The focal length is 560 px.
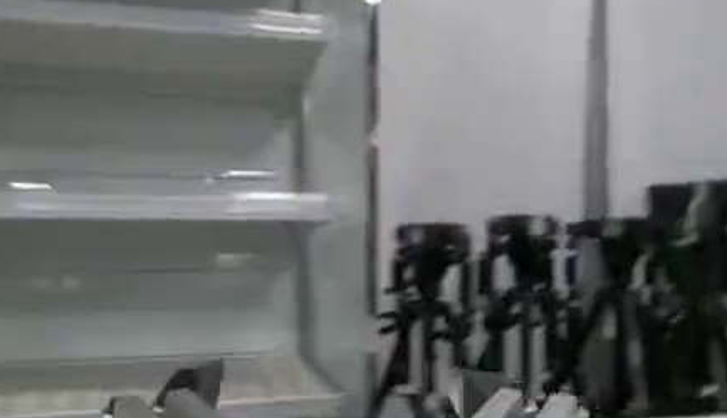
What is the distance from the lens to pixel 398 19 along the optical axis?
180.1 centimetres

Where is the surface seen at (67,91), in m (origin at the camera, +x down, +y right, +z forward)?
(-0.282, -0.706, 1.269)

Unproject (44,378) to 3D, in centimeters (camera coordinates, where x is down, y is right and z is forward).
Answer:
(35.6, -67.0, 107.7)

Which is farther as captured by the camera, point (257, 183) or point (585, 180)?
point (585, 180)

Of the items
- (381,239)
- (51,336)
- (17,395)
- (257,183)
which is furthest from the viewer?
(381,239)

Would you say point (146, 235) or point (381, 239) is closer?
point (146, 235)

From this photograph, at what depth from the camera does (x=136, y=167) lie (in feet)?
4.32

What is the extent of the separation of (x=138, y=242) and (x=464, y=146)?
1.07 metres

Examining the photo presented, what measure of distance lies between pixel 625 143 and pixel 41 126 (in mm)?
1864

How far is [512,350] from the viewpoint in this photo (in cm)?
132.9

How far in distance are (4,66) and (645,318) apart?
1632mm

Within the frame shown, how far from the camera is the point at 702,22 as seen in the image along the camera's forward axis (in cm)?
219.8

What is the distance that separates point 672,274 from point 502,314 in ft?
1.77

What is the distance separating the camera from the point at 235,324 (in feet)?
4.37

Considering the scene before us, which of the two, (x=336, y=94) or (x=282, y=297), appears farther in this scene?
(x=282, y=297)

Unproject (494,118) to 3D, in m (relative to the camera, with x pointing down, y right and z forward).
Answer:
(-0.295, 0.423, 1.902)

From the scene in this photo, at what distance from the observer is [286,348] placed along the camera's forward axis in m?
1.36

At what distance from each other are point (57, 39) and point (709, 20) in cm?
221.1

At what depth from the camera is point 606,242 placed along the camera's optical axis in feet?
4.80

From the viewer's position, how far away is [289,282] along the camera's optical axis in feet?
4.54

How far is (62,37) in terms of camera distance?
104.6 cm

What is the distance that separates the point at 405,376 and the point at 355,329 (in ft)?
1.40

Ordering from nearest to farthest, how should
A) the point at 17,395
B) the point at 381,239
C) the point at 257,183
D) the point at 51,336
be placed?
1. the point at 17,395
2. the point at 51,336
3. the point at 257,183
4. the point at 381,239
